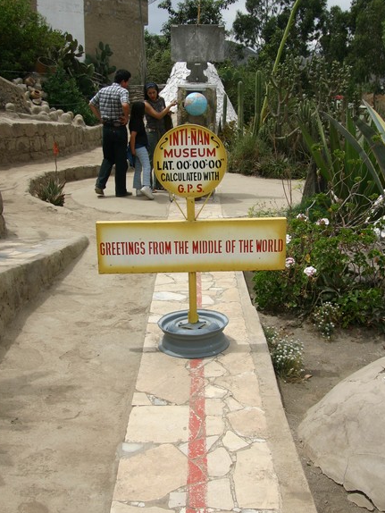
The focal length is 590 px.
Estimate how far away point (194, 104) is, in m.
7.312
